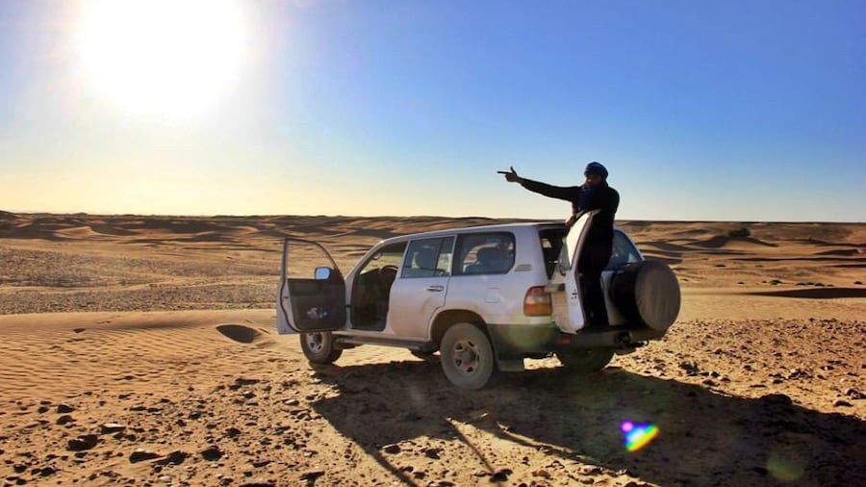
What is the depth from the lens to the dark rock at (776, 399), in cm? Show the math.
Edges: (759, 398), (792, 401)
Physical size across the line of sight ≈ 31.0 cm
Size in pixels = √((792 - 759)² + (401 - 398)²) = 33 px
Focal length ≈ 680 px
Distance = focal length · physical size / size in pixels = 680 · 31.0 / 33 = 638.8 cm
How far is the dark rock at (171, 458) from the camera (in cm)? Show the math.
Edges: (157, 462), (184, 460)
Physical size across the line of sight ≈ 21.7 cm
Size in pixels = √((184 - 157)² + (462 - 460)²) = 27 px
Distance = focal length · physical size / size in pixels = 680 · 21.7 / 27 = 546.5 cm
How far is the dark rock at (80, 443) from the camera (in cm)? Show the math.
Edges: (66, 446), (98, 440)
Physical size across the line of sight ≈ 28.6 cm
Size in pixels = √((98 - 66)² + (446 - 440)²) = 33 px
Distance = focal length · physical size / size in pixels = 680 · 28.6 / 33 = 589.3 cm
